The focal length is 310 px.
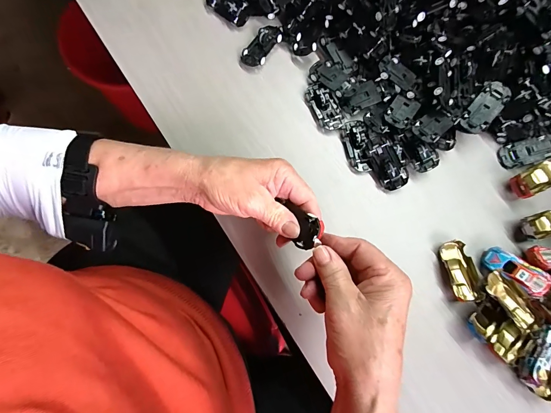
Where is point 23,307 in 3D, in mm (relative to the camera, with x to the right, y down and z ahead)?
(-142, 57, 177)

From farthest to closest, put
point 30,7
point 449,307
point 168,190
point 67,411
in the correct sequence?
1. point 30,7
2. point 449,307
3. point 168,190
4. point 67,411

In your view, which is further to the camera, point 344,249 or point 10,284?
point 344,249

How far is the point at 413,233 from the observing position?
1.174 feet

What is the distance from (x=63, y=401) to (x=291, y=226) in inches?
7.42

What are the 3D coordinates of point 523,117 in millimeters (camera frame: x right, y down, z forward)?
(287, -103, 363)

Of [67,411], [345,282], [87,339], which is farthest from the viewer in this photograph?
[345,282]

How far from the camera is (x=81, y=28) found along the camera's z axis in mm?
775

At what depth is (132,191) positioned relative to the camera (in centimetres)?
29.6

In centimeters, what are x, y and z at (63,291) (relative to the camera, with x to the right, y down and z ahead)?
(-13.8, 5.6, 20.4)

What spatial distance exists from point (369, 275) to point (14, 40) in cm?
151.9

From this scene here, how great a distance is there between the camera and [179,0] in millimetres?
423

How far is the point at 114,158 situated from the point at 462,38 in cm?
41.8

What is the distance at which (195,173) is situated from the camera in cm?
27.2

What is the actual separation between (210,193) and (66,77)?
1323 mm

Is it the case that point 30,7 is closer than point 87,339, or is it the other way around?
point 87,339

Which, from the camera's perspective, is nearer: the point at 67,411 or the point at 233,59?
the point at 67,411

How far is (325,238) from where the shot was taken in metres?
0.271

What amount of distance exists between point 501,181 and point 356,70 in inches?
8.76

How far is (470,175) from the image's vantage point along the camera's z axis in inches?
14.79

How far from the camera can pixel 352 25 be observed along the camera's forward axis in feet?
1.253

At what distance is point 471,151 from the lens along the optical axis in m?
0.383

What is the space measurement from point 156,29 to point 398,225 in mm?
394
